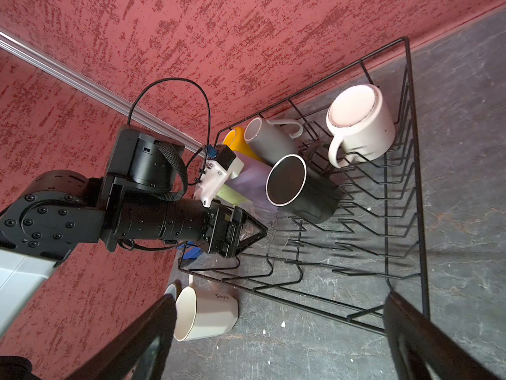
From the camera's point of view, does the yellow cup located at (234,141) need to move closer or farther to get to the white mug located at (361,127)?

closer

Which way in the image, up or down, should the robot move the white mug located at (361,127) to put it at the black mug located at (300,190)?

down

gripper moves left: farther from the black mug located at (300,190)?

yes

